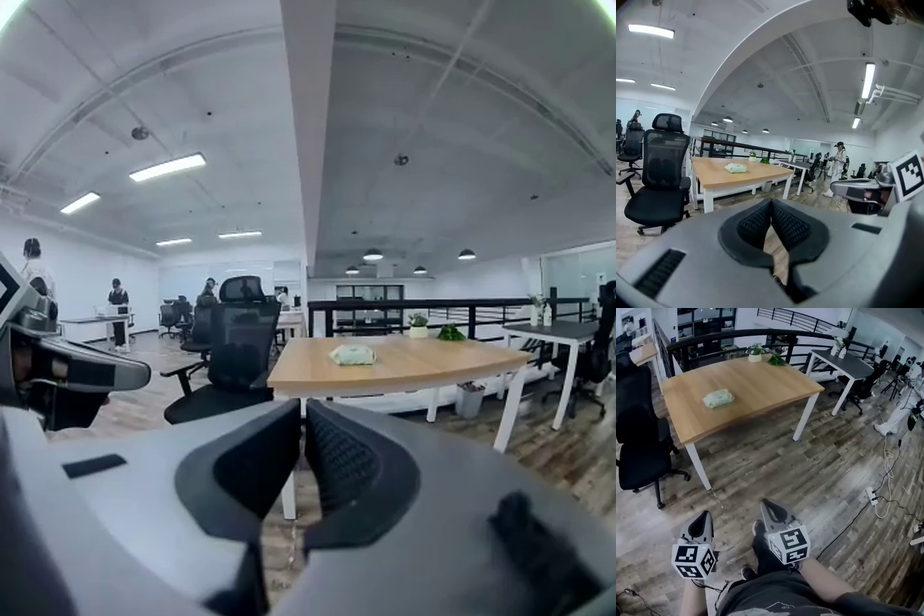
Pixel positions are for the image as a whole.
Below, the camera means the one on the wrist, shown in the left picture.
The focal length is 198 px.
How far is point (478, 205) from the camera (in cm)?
366.5
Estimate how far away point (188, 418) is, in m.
0.846
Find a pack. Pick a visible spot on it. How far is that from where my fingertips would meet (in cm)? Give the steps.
Where the fingertips would meet: pixel (290, 396), depth ≈ 10.7 cm
Pack: pixel (352, 354), depth ≈ 76.9 cm
Ahead = object depth − fingertip depth = 76.9 − 10.7 = 66.2 cm
Right of the fingertips ≈ 20.5 cm
Down from the fingertips ≈ 14.9 cm
Total distance = √(ahead² + right² + down²) = √(66.2² + 20.5² + 14.9²) = 70.9 cm
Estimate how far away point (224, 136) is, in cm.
251.8
